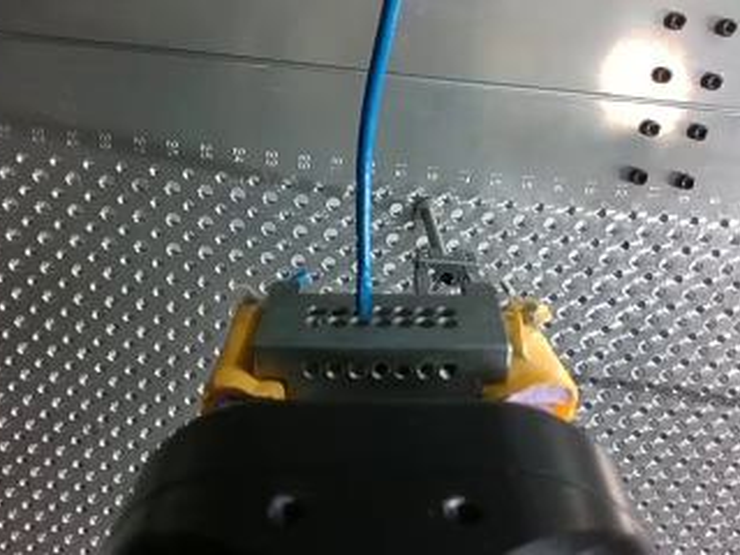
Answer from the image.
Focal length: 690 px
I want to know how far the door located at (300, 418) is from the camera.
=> No door in view, so I can't say.
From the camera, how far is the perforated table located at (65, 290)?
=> 49.6 cm.
